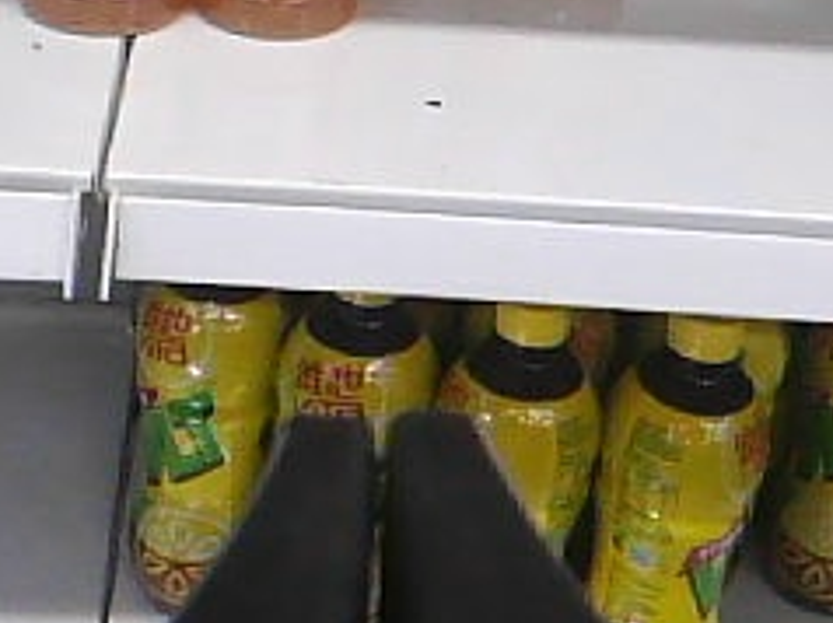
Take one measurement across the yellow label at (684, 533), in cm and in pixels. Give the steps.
True size ≈ 5.4 cm
Edges: (601, 515), (734, 545)
Size in the image = √((734 - 601)² + (545 - 515)²) = 136 px
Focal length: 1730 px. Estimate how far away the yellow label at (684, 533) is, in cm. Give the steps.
Distance from the camera = focal length · true size / size in the image = 1730 · 5.4 / 136 = 68.7 cm
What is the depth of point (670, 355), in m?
0.692
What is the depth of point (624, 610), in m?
0.724
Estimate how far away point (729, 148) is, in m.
0.610
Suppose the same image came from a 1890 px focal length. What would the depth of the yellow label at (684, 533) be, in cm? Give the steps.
Distance from the camera = focal length · true size / size in the image = 1890 · 5.4 / 136 = 75.0 cm
